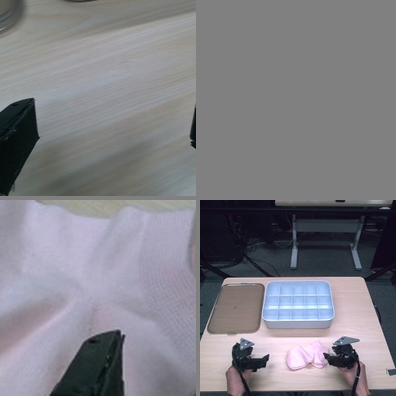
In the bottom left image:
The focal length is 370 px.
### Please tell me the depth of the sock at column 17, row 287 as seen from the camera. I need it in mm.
150 mm

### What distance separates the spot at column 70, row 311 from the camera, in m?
0.132 m

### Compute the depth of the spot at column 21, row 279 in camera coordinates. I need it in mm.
153 mm

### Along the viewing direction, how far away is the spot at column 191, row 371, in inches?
4.6 in

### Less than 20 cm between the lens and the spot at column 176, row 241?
Yes

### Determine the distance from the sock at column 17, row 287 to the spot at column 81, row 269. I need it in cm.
2.5 cm

